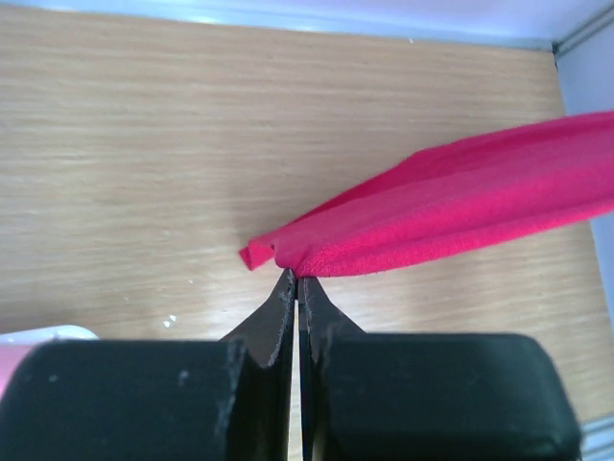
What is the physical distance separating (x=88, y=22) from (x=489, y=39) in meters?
0.707

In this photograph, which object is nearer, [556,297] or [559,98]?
[556,297]

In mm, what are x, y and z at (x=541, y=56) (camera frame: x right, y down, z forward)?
(482, -364, 769)

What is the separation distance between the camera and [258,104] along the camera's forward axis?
0.573 metres

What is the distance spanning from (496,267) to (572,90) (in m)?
0.452

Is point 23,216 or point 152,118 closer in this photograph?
point 23,216

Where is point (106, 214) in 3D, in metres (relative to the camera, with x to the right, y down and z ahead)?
(-0.263, -0.023, 0.487)

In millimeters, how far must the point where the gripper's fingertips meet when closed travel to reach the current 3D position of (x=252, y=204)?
407

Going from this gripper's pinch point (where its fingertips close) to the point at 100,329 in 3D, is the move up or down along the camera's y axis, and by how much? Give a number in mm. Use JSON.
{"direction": "down", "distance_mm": 102}

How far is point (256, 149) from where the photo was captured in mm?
560

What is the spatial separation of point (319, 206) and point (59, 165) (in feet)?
1.161

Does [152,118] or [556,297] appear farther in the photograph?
[556,297]

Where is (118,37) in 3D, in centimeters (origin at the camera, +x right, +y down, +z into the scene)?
(-27.0, -27.8, 53.2)

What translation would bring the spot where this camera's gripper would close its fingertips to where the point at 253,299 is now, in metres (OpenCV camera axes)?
(-0.072, 0.074, 0.373)

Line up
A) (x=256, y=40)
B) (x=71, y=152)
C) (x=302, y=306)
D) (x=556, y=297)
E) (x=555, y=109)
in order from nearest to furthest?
1. (x=302, y=306)
2. (x=71, y=152)
3. (x=256, y=40)
4. (x=556, y=297)
5. (x=555, y=109)

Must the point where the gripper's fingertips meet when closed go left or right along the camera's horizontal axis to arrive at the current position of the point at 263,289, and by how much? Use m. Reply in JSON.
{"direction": "left", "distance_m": 0.059}

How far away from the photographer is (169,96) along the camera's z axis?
53.8cm

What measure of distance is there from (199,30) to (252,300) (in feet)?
1.354

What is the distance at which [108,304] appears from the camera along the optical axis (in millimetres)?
471

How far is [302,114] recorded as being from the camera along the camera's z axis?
1.939ft

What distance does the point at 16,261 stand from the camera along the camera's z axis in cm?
45.0

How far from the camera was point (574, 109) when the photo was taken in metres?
0.784

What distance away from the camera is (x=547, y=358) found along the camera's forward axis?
3.5cm

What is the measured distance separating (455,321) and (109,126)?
0.590m

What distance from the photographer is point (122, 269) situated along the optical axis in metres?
0.481

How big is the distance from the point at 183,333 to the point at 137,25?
17.51 inches

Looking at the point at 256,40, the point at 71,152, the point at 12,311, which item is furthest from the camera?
the point at 256,40
